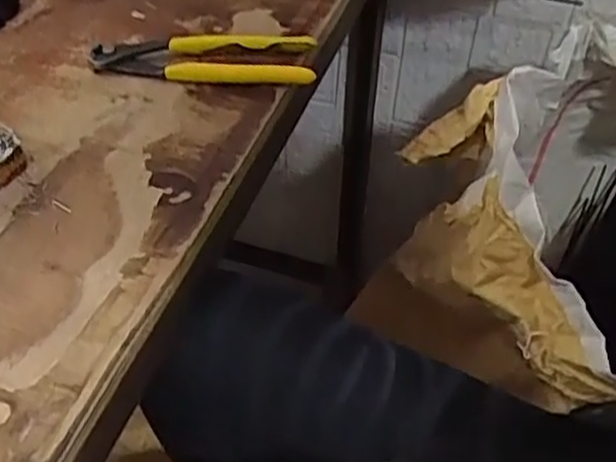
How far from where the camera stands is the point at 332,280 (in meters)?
1.13

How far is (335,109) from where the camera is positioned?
2.911 feet

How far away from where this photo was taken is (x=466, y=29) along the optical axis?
2.516ft

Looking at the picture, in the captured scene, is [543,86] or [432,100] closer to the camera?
[543,86]

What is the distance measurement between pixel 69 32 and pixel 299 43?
0.18m

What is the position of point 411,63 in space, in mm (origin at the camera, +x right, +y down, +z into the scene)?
(114, -185, 799)

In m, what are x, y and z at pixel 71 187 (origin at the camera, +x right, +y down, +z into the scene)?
(-0.147, -0.027, 0.439)

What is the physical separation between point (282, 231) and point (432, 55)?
0.39 m

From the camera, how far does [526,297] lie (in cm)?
55.3

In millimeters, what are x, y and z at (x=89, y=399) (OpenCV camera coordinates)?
(-105, 81, 342)

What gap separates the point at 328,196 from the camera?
1.02 metres

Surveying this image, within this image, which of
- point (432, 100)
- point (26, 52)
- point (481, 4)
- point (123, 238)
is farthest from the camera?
point (432, 100)

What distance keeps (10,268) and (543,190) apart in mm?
664

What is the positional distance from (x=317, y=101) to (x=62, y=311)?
566 millimetres

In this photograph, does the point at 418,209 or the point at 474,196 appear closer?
the point at 474,196

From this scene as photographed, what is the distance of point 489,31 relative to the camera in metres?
0.76

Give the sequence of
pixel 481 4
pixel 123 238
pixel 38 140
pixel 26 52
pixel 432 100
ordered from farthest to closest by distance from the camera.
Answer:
1. pixel 432 100
2. pixel 481 4
3. pixel 26 52
4. pixel 38 140
5. pixel 123 238

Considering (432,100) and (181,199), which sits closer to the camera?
(181,199)

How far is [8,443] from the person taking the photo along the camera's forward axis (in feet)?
1.06

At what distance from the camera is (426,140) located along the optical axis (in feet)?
2.00

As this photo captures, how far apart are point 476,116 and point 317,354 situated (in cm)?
24.4

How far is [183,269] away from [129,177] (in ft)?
0.26

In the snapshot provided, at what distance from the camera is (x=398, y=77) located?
2.679ft
